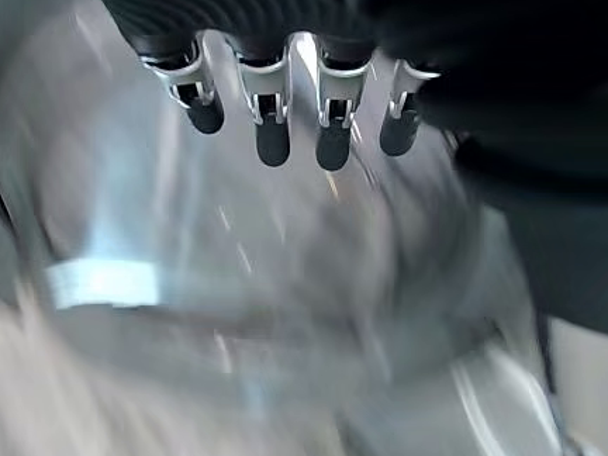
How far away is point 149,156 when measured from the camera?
0.241m

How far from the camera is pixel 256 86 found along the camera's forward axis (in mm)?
140

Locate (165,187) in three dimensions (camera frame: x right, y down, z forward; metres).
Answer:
(-0.079, -0.023, 0.251)

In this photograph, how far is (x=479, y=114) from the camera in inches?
2.38

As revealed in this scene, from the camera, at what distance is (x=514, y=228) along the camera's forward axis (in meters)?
0.067

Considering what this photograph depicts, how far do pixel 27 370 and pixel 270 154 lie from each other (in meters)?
0.577

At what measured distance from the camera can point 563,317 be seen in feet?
0.223

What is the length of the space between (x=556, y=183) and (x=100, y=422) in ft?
2.097

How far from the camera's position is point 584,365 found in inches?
2.72

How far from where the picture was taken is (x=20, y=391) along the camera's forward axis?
1.880 feet

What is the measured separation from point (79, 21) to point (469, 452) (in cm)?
46.5

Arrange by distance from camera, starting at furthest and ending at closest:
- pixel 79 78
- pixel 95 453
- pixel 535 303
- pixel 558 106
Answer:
pixel 95 453 > pixel 79 78 > pixel 535 303 > pixel 558 106

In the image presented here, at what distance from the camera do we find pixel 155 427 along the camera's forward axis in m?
0.576

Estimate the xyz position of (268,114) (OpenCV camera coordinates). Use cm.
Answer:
(-1.3, -4.2, 16.1)

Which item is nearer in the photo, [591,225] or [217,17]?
[591,225]

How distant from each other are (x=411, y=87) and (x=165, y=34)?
5.3 centimetres

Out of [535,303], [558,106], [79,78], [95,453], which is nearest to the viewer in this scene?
[558,106]

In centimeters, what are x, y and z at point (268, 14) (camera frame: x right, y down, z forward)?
(-0.6, -3.8, 7.8)

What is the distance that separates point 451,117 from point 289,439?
608mm

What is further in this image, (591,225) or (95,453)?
(95,453)

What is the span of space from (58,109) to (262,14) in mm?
187

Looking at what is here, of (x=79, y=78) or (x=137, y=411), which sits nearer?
(x=79, y=78)

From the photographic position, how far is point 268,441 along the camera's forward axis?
58.9cm
